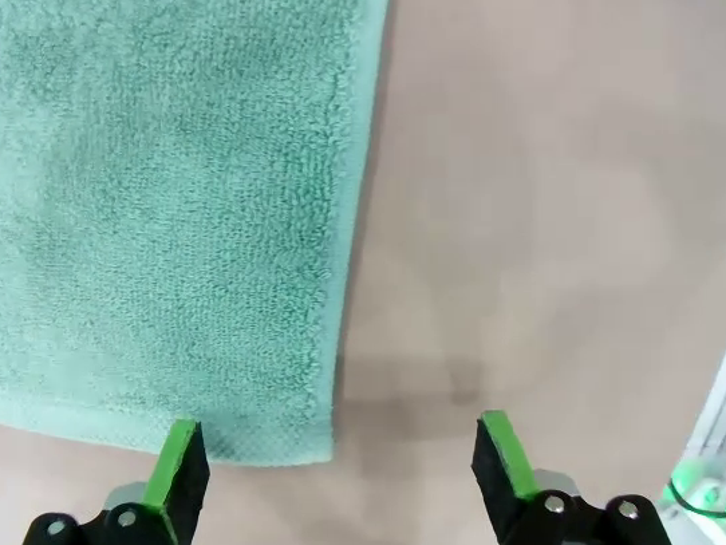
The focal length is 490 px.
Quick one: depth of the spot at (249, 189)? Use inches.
~5.1 in.
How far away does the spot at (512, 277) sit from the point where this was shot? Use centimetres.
~14.3 cm.
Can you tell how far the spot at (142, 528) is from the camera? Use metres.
~0.084 m.
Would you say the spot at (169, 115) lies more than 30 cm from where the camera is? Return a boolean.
False
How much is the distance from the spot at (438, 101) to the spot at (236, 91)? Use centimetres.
~5.5 cm.
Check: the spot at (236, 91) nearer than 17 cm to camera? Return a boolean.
True
